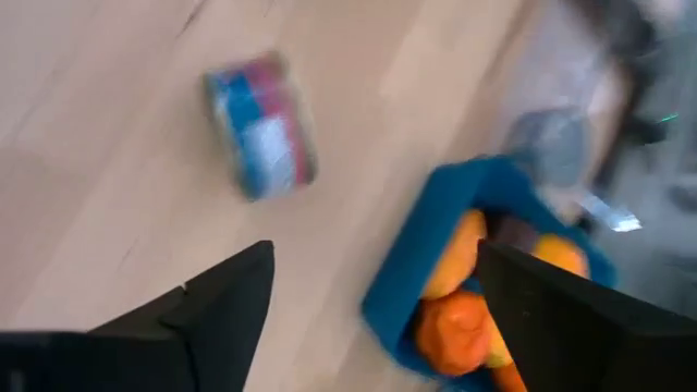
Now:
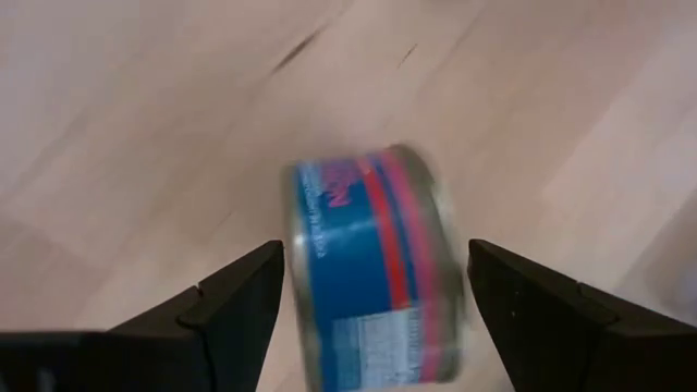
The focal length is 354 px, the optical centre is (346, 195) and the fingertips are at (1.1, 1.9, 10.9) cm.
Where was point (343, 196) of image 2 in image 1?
[239, 81]
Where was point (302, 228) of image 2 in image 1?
[221, 96]
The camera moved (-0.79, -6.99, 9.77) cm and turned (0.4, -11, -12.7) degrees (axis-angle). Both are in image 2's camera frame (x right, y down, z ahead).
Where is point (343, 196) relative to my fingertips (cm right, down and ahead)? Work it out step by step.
Match in image 1: (239, 81)
Lens distortion: small
With the camera's turn undone = (239, 81) rotated by (-0.4, 11, 12.7) degrees = (336, 75)
Shift in y = 75 - 196 = -121 px
Pixels from centre = 75 - 195 = -120 px
Depth = (focal length * move down - pixels from centre * move ahead) / shift = (354 * (-6.99) - (-120) * 9.77) / (-121) = (-2474.46 - (-1172.4)) / (-121) = -1302.06 / (-121) = 10.8 cm
Right of the camera = (x - centre x) * depth / focal length = (343 - 346) * 10.8 / 354 = -0.1 cm
Down from the camera = (y - centre y) * depth / focal length = (196 - 195) * 10.8 / 354 = 0.0 cm
From the fingertips = (right, down, depth) - fingertips = (-0.1, 0.0, 10.8) - (1.1, 1.9, 10.9) = (-1.2, -1.9, -0.1) cm
Would closing now pinch that exact spot? maybe
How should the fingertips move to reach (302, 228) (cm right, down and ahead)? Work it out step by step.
Match in image 1: (221, 96)
Lens distortion: small
With the camera's turn undone = (221, 96) rotated by (-0.4, 11, 12.7) degrees = (316, 86)
Shift in y = 86 - 228 = -142 px
Pixels from centre = 86 - 195 = -109 px
Depth = (focal length * move down - pixels from centre * move ahead) / shift = (354 * (-6.99) - (-109) * 9.77) / (-142) = (-2474.46 - (-1064.93)) / (-142) = -1409.53 / (-142) = 9.9 cm
Right of the camera = (x - centre x) * depth / focal length = (302 - 346) * 9.9 / 354 = -1.2 cm
Down from the camera = (y - centre y) * depth / focal length = (228 - 195) * 9.9 / 354 = 0.9 cm
From the fingertips = (right, down, depth) - fingertips = (-1.2, 0.9, 9.9) - (1.1, 1.9, 10.9) = (-2.3, -1.0, -1.0) cm
Would closing now pinch that exact spot? maybe
